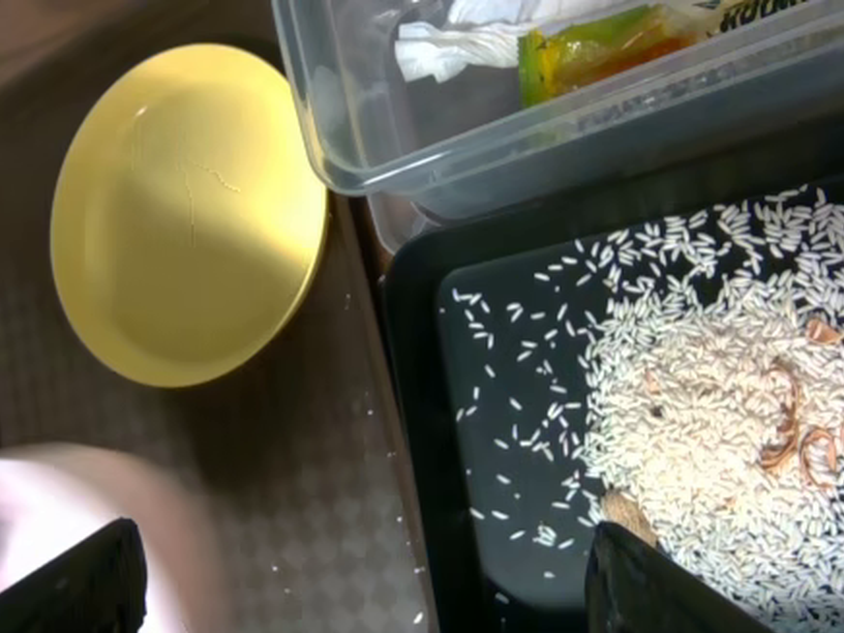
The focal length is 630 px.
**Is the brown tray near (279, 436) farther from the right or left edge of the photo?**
right

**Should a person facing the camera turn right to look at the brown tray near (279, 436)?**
yes

